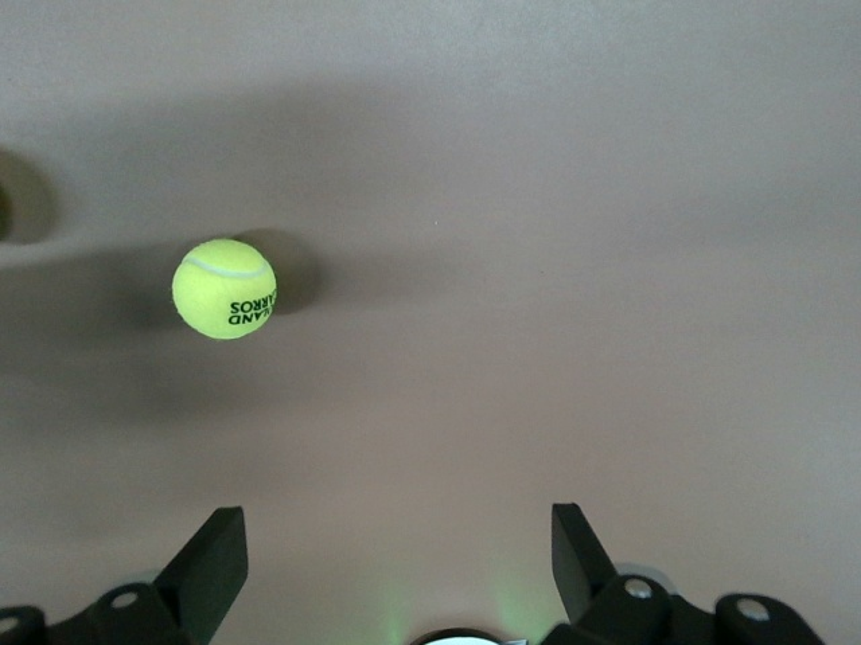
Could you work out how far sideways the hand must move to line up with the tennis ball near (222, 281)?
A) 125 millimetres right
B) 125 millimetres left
B) 125 millimetres left
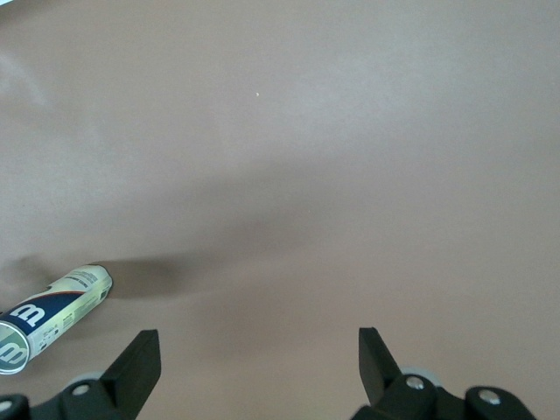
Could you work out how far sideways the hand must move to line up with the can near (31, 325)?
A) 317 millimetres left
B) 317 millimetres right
A) 317 millimetres left
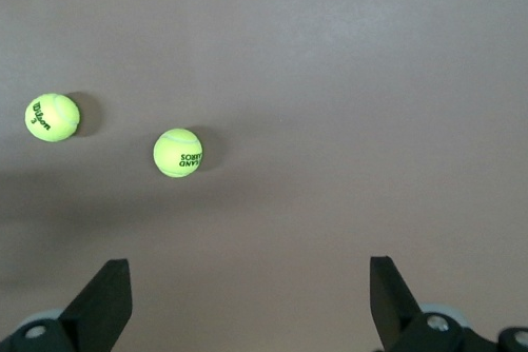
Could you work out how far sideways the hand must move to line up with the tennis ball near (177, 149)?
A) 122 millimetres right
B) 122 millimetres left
B) 122 millimetres left
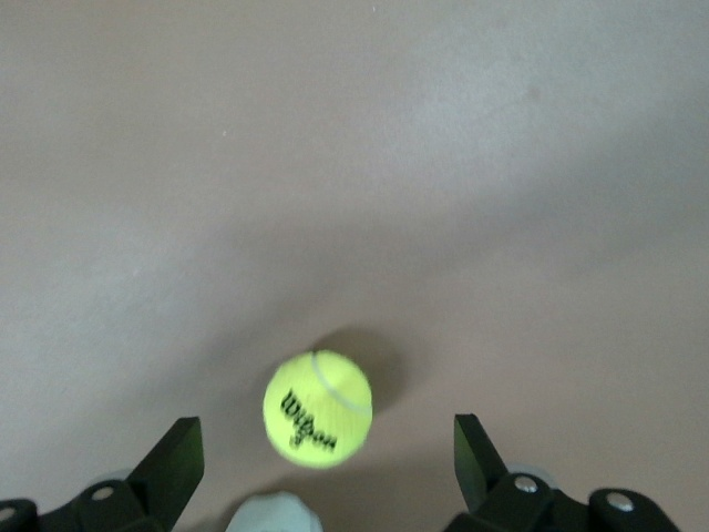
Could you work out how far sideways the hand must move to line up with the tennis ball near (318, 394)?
11 millimetres left.
